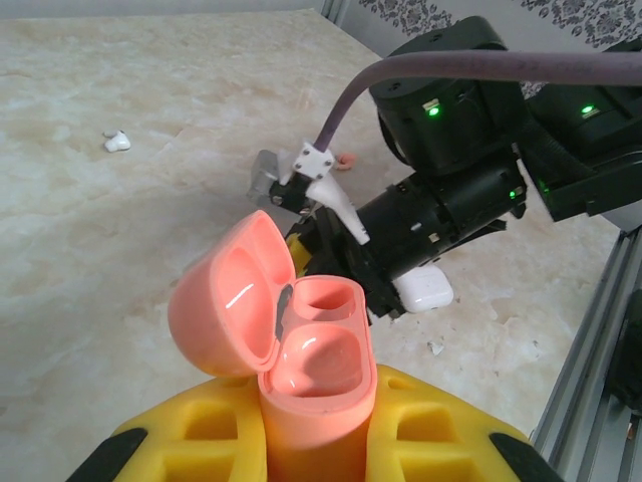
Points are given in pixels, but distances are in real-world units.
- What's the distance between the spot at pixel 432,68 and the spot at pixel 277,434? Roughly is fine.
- 0.11 meters or so.
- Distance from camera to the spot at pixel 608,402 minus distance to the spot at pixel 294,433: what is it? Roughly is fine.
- 0.31 meters farther.
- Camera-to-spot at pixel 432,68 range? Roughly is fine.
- The camera is 0.12 meters from the spot at pixel 432,68.
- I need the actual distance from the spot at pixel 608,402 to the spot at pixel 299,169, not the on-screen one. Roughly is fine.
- 0.38 meters or so.
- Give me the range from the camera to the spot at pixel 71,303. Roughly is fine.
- The depth is 0.27 meters.
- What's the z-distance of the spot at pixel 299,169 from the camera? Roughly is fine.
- 0.22 meters.
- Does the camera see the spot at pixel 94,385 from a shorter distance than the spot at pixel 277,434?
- no
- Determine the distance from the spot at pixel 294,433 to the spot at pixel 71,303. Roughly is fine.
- ~0.27 meters
